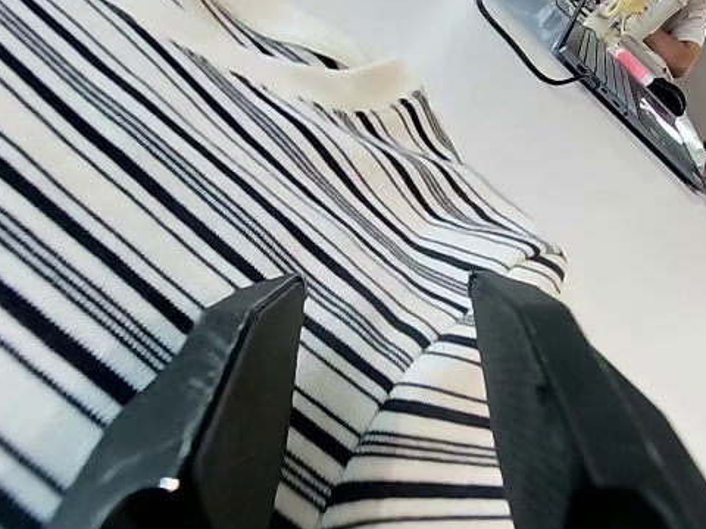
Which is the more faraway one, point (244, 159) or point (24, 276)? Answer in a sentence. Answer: As for point (244, 159) and point (24, 276), the farther away is point (244, 159).
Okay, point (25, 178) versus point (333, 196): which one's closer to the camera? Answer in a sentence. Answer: Between point (333, 196) and point (25, 178), the nearer to the camera turns out to be point (25, 178).
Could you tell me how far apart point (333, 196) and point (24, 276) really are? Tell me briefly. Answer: Straight-line distance, point (333, 196) to point (24, 276): 8.2 cm.
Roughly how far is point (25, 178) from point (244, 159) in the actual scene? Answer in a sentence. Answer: The Euclidean distance from point (25, 178) to point (244, 159) measures 5.2 cm.
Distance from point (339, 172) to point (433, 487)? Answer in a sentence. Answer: The distance of point (433, 487) from point (339, 172) is about 9.9 cm.
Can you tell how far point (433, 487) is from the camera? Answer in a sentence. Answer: Point (433, 487) lies at roughly 10.0 cm from the camera.
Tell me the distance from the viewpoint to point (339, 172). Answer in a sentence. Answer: Relative to the camera, point (339, 172) sits at a depth of 15.2 cm.
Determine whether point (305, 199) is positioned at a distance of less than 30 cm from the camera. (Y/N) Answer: Y
